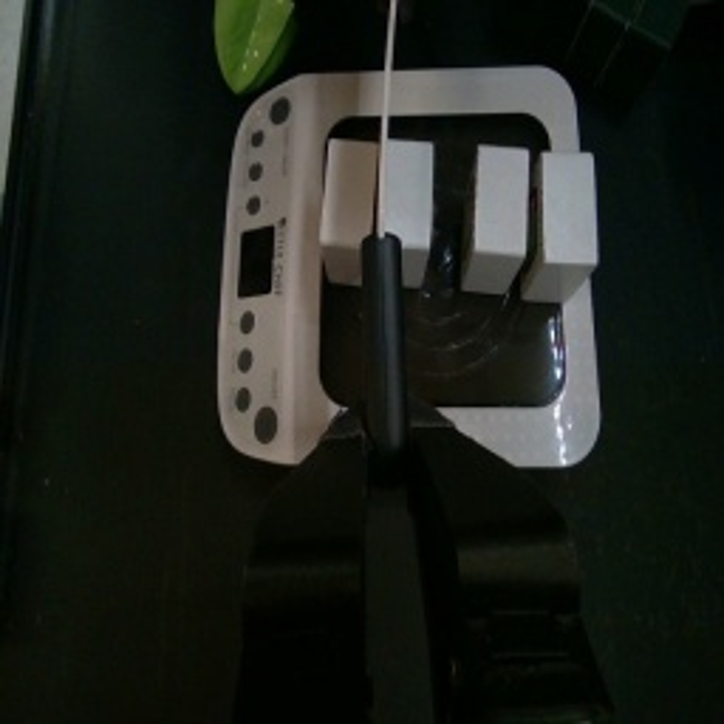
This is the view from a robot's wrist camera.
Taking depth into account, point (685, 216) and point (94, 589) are 34.6 centimeters apart.
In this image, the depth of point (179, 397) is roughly 24.1 centimeters.
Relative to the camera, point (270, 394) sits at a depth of 21.0 centimeters.
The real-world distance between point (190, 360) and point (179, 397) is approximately 1.6 centimeters.
